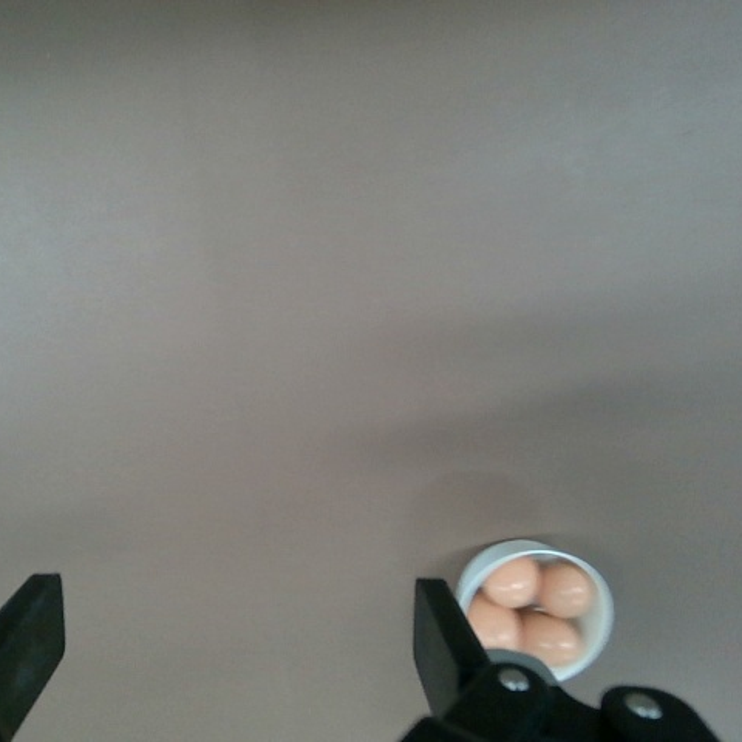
lateral and vertical end effector move to the orange-brown egg near (549, 637) ... 222 mm right / 182 mm down
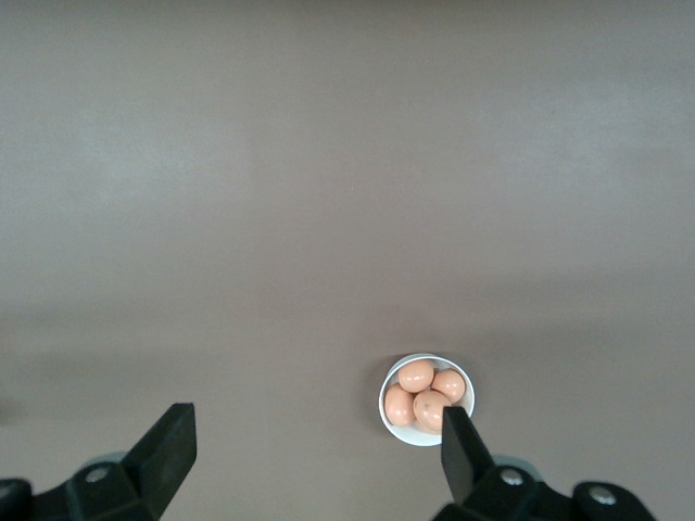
lateral and vertical end effector move to the bowl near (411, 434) ... 90 mm right / 196 mm down
